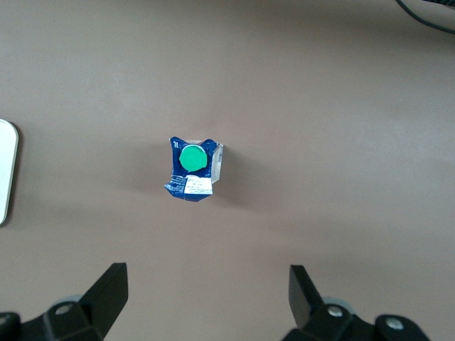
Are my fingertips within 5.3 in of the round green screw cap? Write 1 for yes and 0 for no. 0
